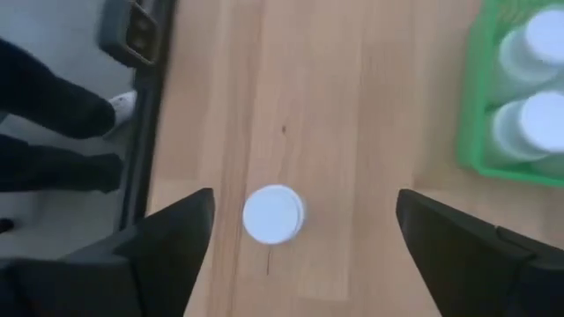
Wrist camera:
In end-effector terms, how much left/right and up/down until the tool tip points at the green basket located at (504, 13)?
Options: 7in to the right, 3in down | 7in to the right, 3in up | 7in to the left, 3in up | 7in to the left, 3in down
7in to the right, 3in up
From the wrist camera, does the bottle located at (525, 123) show up left or right of the gripper?
Options: right | left
right
After going 3in forward, am I still short of the green basket located at (504, 13)?
Options: Yes | No
Yes
How much reach is still needed along the approach axis to get level with the bottle located at (525, 123)?
Options: 3in | 1in | 6in | 12in
3in
